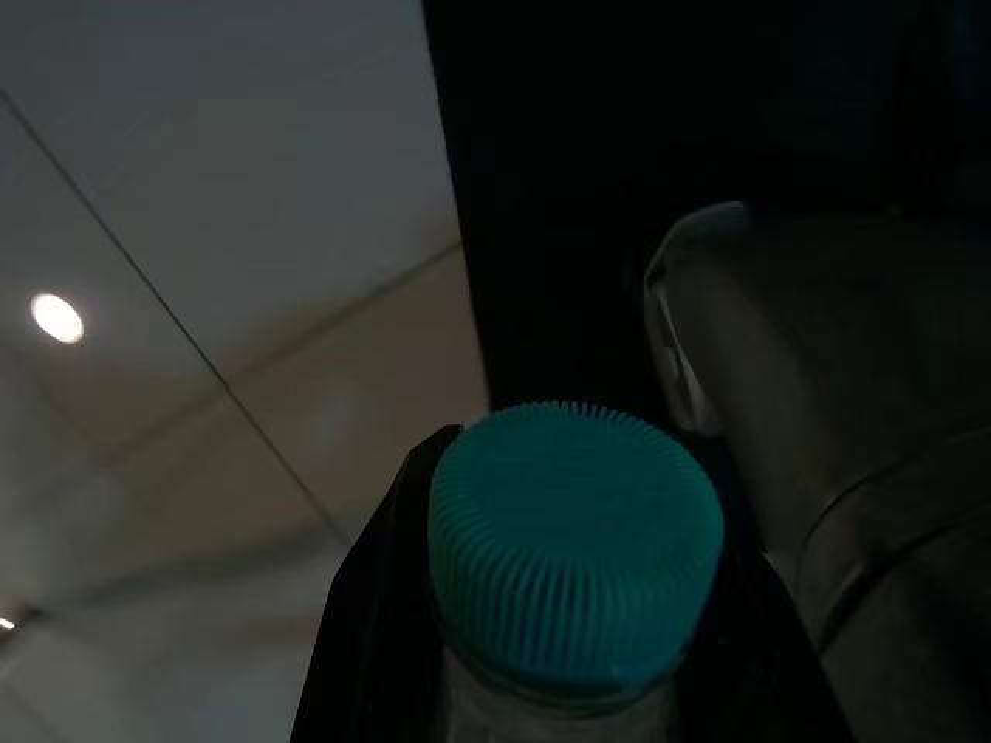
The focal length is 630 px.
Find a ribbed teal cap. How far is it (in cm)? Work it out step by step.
Location: (576, 522)
Edges: (429, 539), (717, 557)
Apparent size = sqrt((717 - 429)^2 + (557 - 539)^2) = 289 px
Physical size ≈ 3.0 cm
Distance from the camera = focal length * physical size / apparent size = 630 * 3.0 / 289 = 6.5 cm
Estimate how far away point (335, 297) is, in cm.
63.4
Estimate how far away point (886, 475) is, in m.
0.130
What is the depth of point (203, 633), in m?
0.835
